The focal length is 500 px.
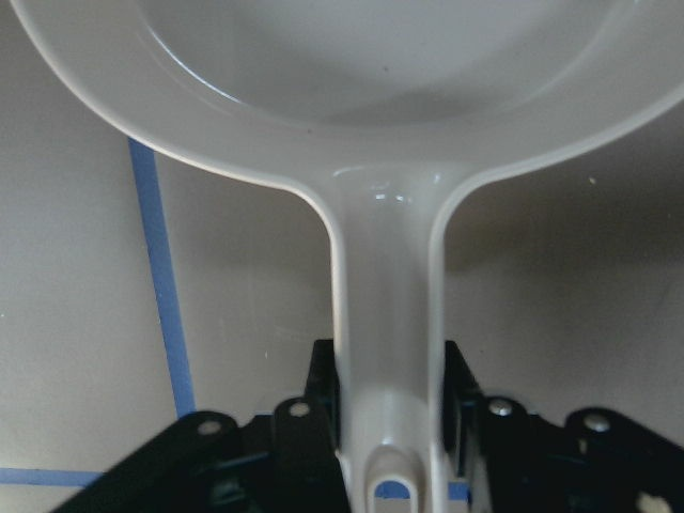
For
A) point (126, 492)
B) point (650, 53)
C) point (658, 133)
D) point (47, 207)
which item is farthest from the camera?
point (47, 207)

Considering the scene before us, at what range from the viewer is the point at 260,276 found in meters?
0.210

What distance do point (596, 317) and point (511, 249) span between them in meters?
0.047

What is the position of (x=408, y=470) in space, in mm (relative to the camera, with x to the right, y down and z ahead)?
(17, 65, 151)

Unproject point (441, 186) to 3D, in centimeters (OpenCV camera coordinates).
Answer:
(2.7, -2.0, 15.0)

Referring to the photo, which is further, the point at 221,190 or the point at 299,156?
the point at 221,190

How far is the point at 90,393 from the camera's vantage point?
0.761ft

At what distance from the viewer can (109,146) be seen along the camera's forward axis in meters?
0.199

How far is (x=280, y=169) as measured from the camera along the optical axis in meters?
0.157

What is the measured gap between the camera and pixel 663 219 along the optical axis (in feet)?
0.631

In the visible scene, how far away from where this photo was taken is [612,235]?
19.5 centimetres

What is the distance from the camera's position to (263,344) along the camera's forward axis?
8.61 inches

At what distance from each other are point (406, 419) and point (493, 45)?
13.1 cm

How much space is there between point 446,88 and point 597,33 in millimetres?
54

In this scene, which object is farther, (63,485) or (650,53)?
(63,485)

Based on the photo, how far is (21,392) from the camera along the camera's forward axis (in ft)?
0.769

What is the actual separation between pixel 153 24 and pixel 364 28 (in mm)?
77

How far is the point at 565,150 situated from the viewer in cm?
14.4

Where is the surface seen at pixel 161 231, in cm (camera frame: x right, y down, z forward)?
(-7.8, -1.0, 20.7)

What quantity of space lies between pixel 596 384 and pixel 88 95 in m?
0.224

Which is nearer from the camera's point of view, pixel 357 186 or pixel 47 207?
pixel 357 186

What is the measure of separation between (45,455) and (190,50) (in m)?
0.205

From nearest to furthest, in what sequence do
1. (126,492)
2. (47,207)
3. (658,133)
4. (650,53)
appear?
(126,492), (650,53), (658,133), (47,207)
